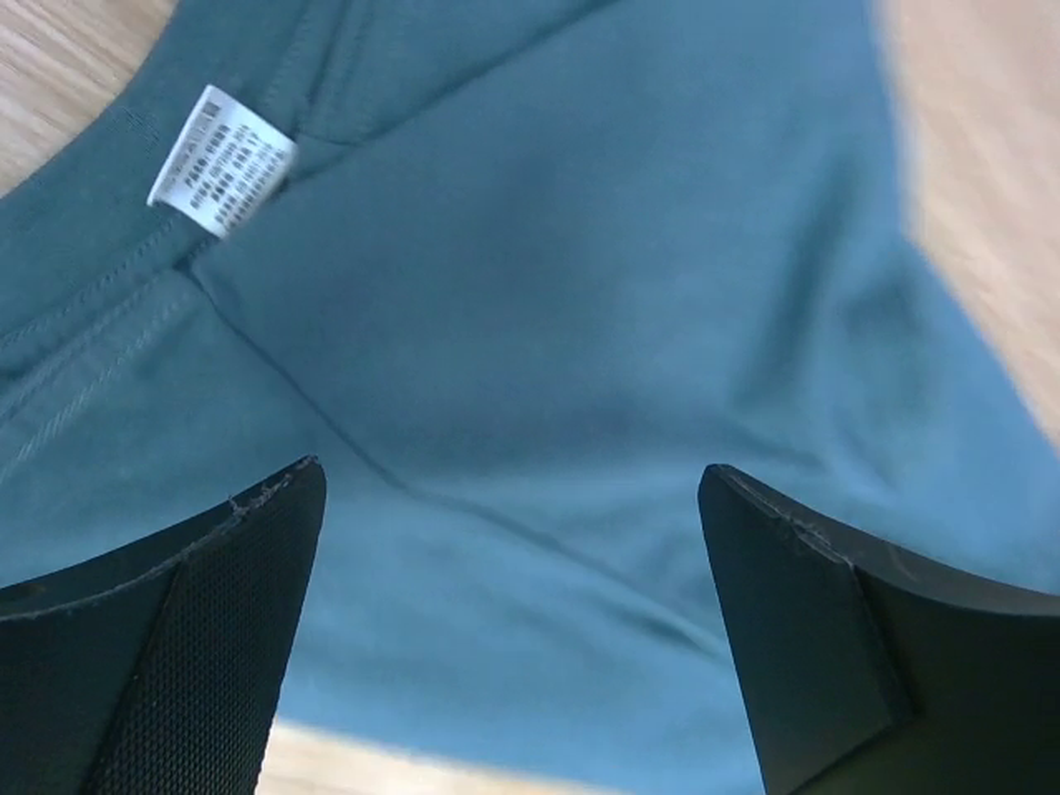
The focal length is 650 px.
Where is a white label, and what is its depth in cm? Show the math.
Position in the image: (229, 158)
Endpoints: (196, 221), (254, 115)
Apparent size = √((254 - 196)² + (221 - 115)²) = 121 px
Actual size ≈ 2.6 cm
Distance from the camera = focal length · actual size / apparent size = 650 · 2.6 / 121 = 14.0 cm
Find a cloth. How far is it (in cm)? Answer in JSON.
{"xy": [580, 255], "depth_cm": 17.3}
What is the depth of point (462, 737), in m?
0.222
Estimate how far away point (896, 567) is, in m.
0.087
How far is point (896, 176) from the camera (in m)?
0.201
